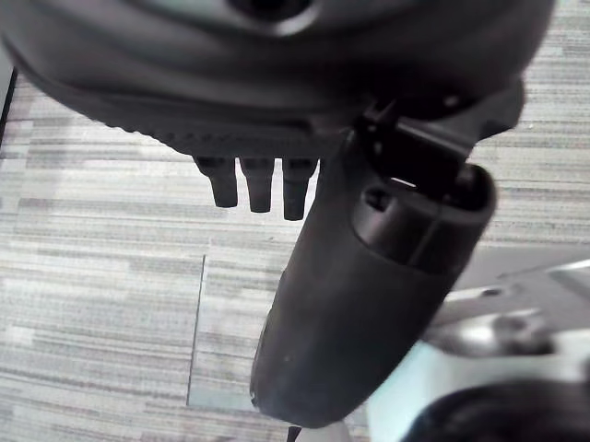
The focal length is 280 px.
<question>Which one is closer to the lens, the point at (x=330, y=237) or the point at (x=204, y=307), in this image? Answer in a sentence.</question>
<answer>Between the point at (x=330, y=237) and the point at (x=204, y=307), the lens is nearest to the point at (x=330, y=237).</answer>
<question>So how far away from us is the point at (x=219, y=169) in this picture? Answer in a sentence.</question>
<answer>From the lens, the point at (x=219, y=169) is about 4.8 inches away.</answer>
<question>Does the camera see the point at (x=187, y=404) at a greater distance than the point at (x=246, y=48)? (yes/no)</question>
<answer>Yes.</answer>
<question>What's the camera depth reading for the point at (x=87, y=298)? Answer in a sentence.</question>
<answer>From the lens, the point at (x=87, y=298) is about 24.6 inches away.</answer>
